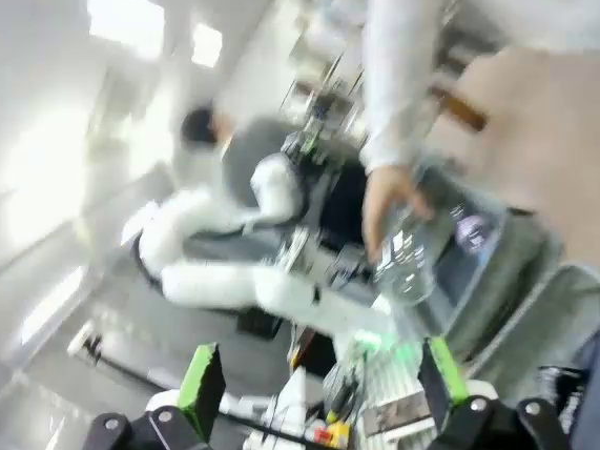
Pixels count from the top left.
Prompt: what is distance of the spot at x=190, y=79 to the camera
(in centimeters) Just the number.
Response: 402.6

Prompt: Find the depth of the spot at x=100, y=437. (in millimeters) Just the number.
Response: 78

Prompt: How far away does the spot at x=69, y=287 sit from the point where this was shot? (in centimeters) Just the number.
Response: 333.3

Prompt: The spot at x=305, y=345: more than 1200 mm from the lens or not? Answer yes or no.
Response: yes

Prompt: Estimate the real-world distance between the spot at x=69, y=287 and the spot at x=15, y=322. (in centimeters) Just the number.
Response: 82.0

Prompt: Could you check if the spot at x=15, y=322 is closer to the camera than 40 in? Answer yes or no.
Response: no

